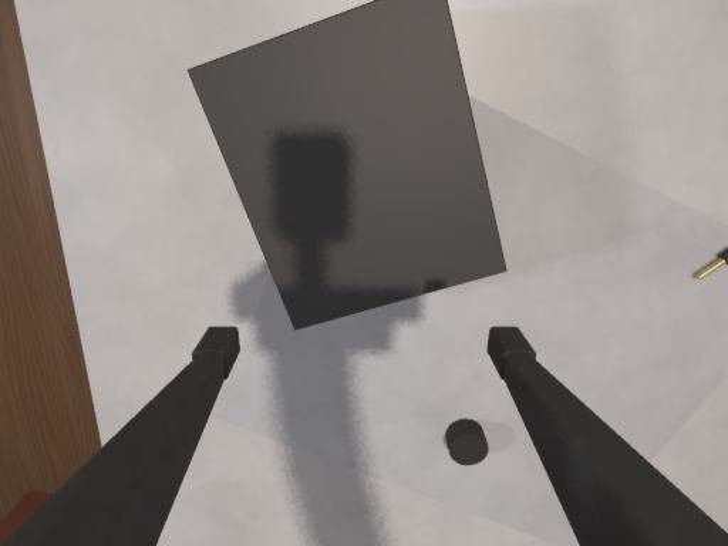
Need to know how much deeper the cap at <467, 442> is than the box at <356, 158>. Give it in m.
0.118 meters
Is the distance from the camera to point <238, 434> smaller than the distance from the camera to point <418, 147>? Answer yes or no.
no
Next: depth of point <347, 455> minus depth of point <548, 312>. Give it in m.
0.046 meters
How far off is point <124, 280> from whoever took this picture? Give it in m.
0.296 meters
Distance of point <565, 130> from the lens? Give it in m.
0.257 meters
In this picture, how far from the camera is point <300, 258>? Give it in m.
0.214 meters
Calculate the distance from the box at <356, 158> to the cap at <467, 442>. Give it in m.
0.223 meters
